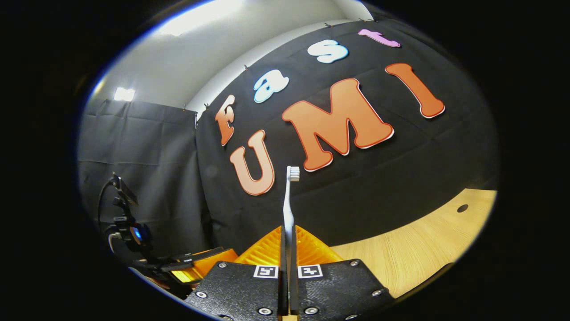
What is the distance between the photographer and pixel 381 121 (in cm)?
35.3

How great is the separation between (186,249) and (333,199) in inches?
37.38

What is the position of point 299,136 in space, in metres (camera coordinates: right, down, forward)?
(0.050, -0.117, 0.508)

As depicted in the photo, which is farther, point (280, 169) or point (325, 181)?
point (280, 169)

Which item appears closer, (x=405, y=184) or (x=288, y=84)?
(x=405, y=184)

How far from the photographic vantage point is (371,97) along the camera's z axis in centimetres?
36.2

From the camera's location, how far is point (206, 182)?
0.767 meters

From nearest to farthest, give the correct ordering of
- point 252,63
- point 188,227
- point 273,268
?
point 273,268, point 188,227, point 252,63

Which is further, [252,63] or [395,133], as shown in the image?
[252,63]

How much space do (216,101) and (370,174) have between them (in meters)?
1.102

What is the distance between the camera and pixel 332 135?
443 mm

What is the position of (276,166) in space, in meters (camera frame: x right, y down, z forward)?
(-0.041, 0.009, 0.581)

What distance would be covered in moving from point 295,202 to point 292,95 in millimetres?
493

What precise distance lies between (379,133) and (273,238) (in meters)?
0.430

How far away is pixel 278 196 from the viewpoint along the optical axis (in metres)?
0.585

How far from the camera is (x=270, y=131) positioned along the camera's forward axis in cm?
59.4

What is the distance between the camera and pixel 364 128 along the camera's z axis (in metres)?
0.386

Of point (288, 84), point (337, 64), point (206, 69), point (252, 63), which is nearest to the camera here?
point (337, 64)

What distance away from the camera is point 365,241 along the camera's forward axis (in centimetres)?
39.3

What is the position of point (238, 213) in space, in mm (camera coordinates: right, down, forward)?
(-255, 295, 682)

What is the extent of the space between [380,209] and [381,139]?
0.261m

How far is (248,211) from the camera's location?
674mm

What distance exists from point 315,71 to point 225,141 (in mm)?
636
